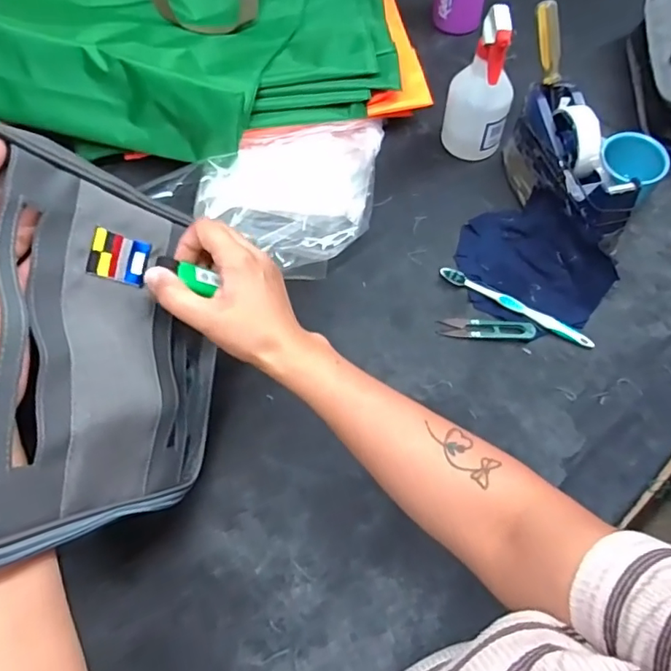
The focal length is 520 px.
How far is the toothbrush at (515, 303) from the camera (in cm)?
57.3
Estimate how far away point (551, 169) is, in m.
0.57
